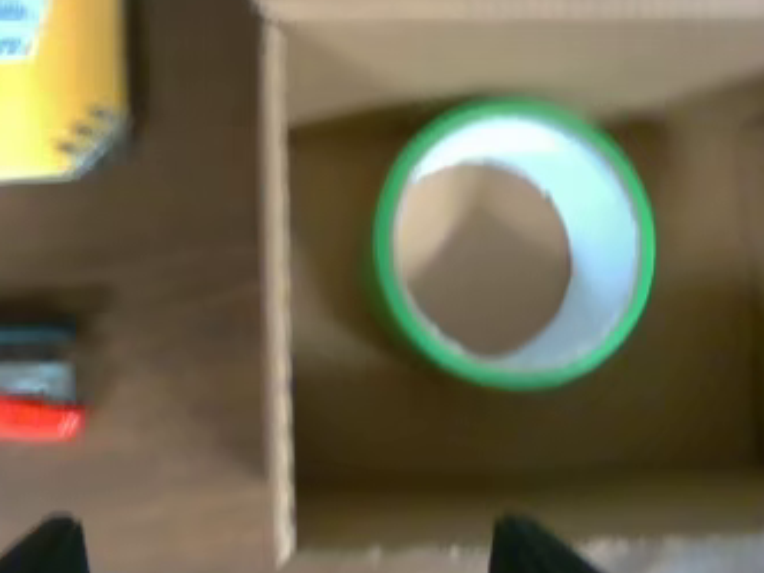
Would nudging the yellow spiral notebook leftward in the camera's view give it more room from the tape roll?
yes

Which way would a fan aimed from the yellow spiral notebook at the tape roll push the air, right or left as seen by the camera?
right

